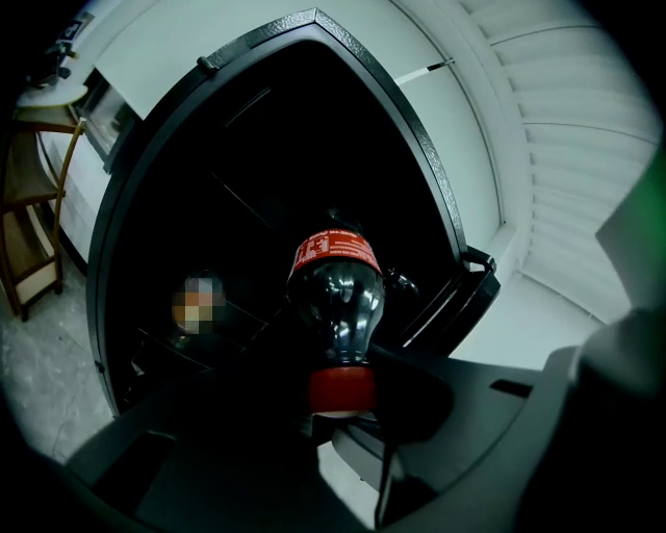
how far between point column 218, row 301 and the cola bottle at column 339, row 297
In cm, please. ~27.0 centimetres
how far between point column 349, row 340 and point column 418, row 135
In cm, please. ~16.9 centimetres
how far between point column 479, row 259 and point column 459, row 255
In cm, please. ~4.0 centimetres
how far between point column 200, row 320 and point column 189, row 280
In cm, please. ~7.5 centimetres
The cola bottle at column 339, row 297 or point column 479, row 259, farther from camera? point column 479, row 259
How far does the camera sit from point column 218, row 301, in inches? ~9.5 inches
